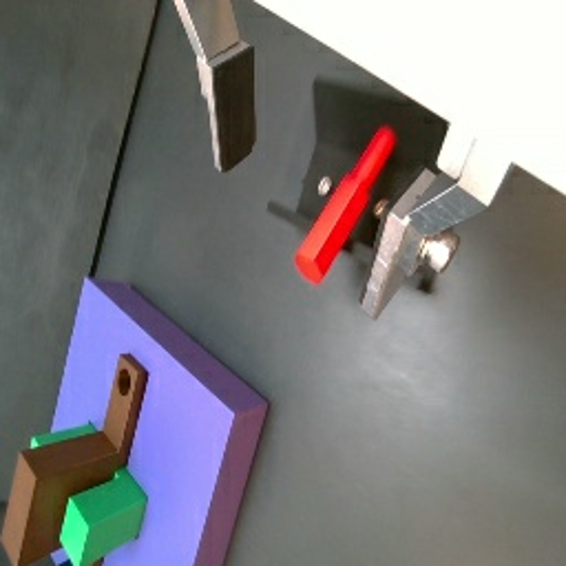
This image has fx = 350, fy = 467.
[request] At what distance from the camera does pixel 396,317 appear? Give it in metres.
[reply] Around 0.260 metres.
[request] Check: pixel 200,98 nearer than 0.9 metres to camera? Answer yes or no.
[reply] Yes.
[request] Please report the distance between the lens and pixel 308,206. Give it in metres.
[reply] Around 0.297 metres.
[request] Work out whether pixel 133,361 or pixel 383,379 is the more distant one.
[reply] Pixel 133,361.
[request] what is distance of pixel 131,124 to the camera
Give it in metres.
[reply] Around 0.445 metres.
[request] What's the 3D distance pixel 131,124 to pixel 463,410? Give it in metres.
[reply] Around 0.438 metres.
